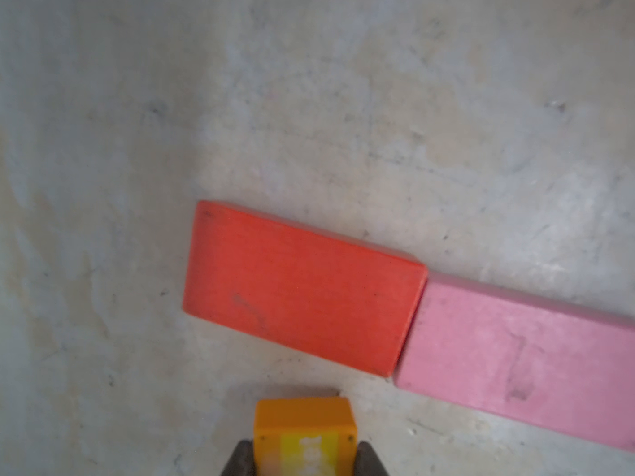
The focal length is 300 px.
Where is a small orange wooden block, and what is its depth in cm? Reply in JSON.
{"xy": [304, 428], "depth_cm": 7.8}
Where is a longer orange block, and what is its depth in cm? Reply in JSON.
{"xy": [322, 292], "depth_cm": 7.2}
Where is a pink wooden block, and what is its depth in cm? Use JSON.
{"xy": [570, 369], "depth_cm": 6.9}
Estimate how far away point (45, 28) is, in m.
0.082
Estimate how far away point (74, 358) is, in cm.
10.4
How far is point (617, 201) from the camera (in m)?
0.071
